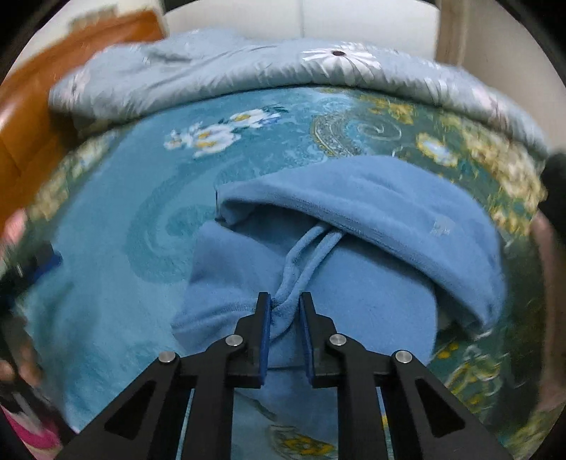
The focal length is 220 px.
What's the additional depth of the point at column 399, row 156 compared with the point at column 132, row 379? About 11 cm.
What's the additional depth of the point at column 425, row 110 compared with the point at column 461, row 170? About 11 cm.
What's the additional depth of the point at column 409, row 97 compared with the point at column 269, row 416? About 24 cm.
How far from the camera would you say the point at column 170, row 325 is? The camera is 16 cm from the point at column 170, row 325.
